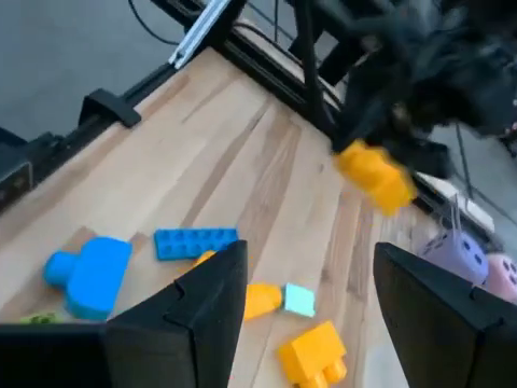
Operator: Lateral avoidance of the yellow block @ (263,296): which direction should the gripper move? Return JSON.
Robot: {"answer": "right"}
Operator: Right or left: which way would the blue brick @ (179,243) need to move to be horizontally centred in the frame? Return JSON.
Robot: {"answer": "right"}
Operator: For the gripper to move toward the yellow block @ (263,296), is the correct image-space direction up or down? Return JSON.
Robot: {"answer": "down"}
